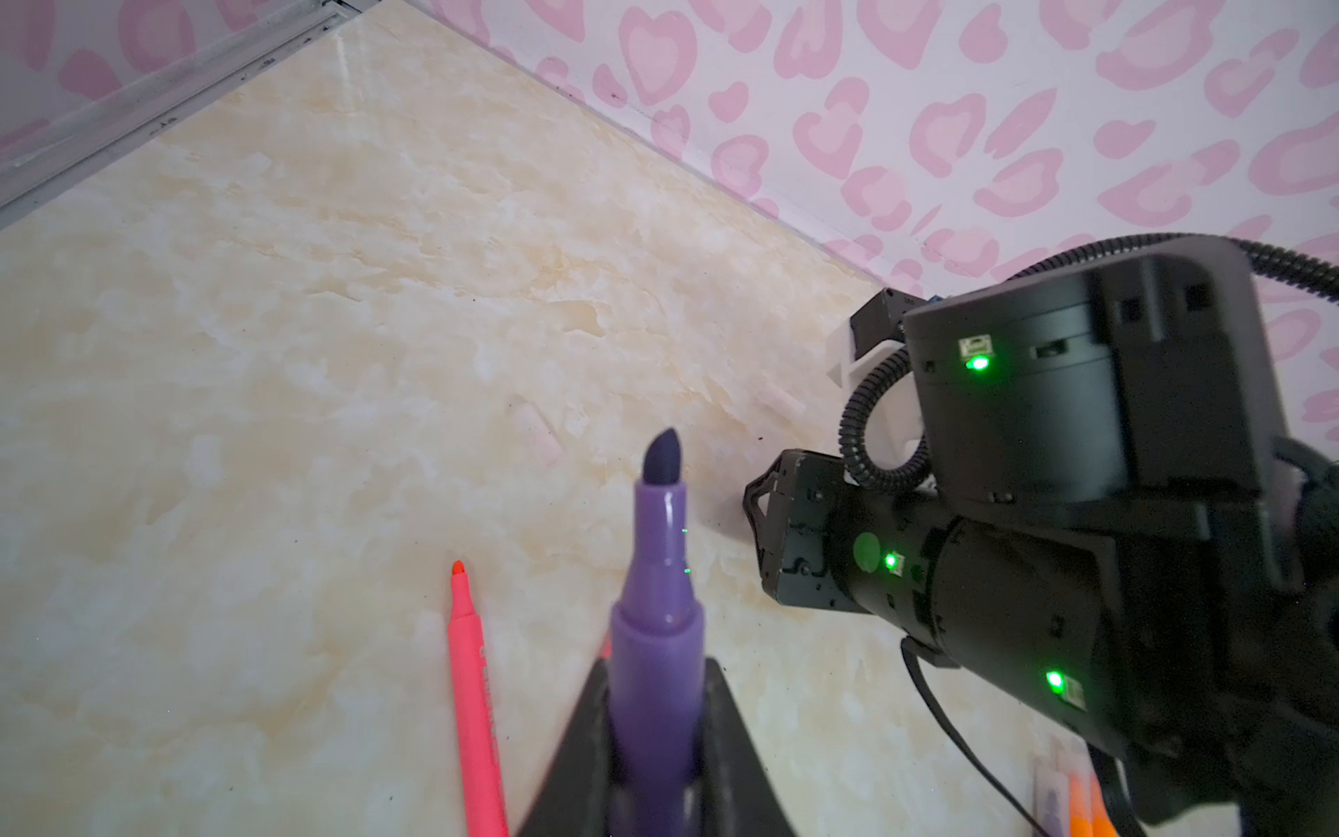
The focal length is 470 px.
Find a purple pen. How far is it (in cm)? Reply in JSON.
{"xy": [639, 640], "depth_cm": 6.8}
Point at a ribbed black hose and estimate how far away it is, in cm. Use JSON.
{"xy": [899, 483], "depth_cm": 19.4}
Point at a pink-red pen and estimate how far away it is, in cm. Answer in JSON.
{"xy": [481, 768], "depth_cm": 19.6}
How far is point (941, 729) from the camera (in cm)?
29.5
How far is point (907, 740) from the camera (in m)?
0.286
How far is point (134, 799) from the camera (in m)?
0.167
